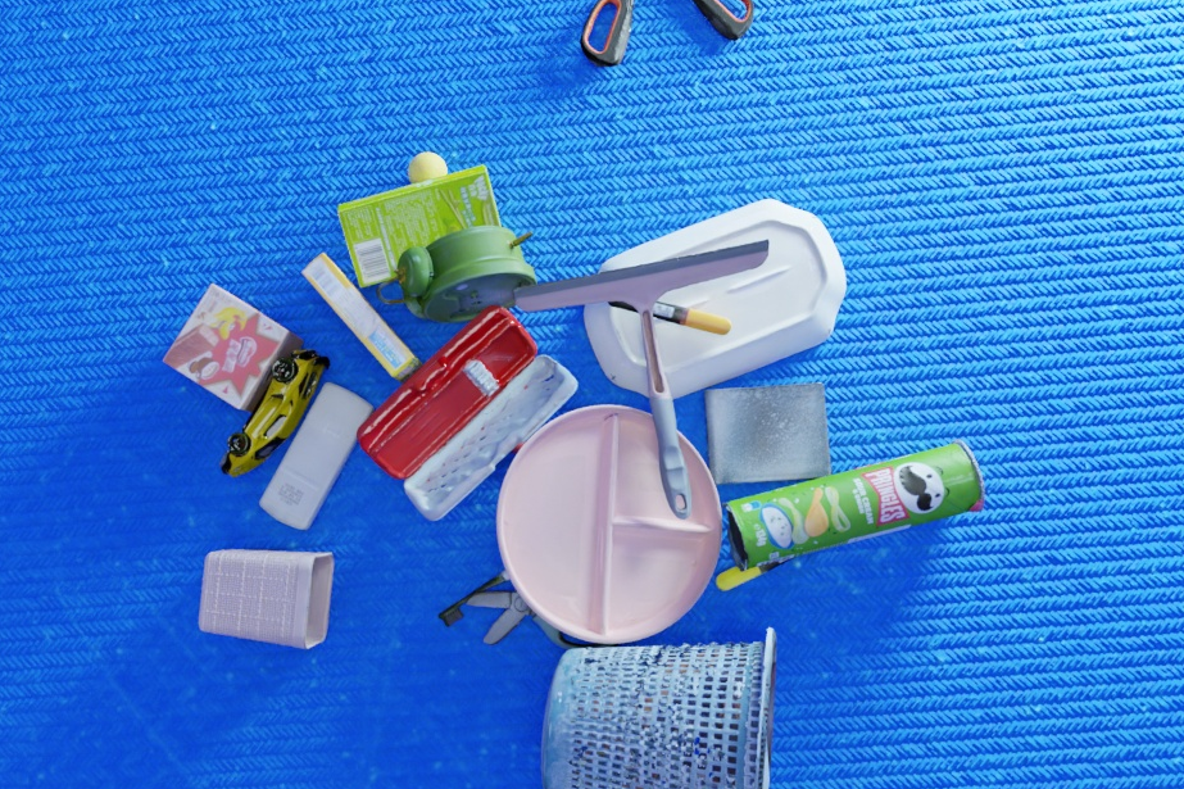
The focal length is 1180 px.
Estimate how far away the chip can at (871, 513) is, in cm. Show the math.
Opposite edges: (728, 538), (981, 472)
Actual size parallel to the image plane ≈ 25.1 cm
Apparent size = sqrt((981 - 728)^2 + (538 - 472)^2) = 261 px
Distance from the camera = focal length * actual size / apparent size = 1180 * 25.1 / 261 = 113.5 cm
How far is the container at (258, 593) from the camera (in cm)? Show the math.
Opposite edges: (200, 598), (330, 598)
Actual size parallel to the image plane ≈ 12.9 cm
Apparent size = 330 - 200 = 130 px
Distance from the camera = focal length * actual size / apparent size = 1180 * 12.9 / 130 = 117.1 cm
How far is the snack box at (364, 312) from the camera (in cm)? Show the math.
Opposite edges: (311, 260), (410, 374)
Actual size parallel to the image plane ≈ 15.0 cm
Apparent size = sqrt((410 - 311)^2 + (374 - 260)^2) = 151 px
Distance from the camera = focal length * actual size / apparent size = 1180 * 15.0 / 151 = 117.2 cm
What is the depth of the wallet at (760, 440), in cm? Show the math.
Opposite edges: (706, 433), (828, 433)
Actual size parallel to the image plane ≈ 12.2 cm
Apparent size = 828 - 706 = 122 px
Distance from the camera = focal length * actual size / apparent size = 1180 * 12.2 / 122 = 118.0 cm
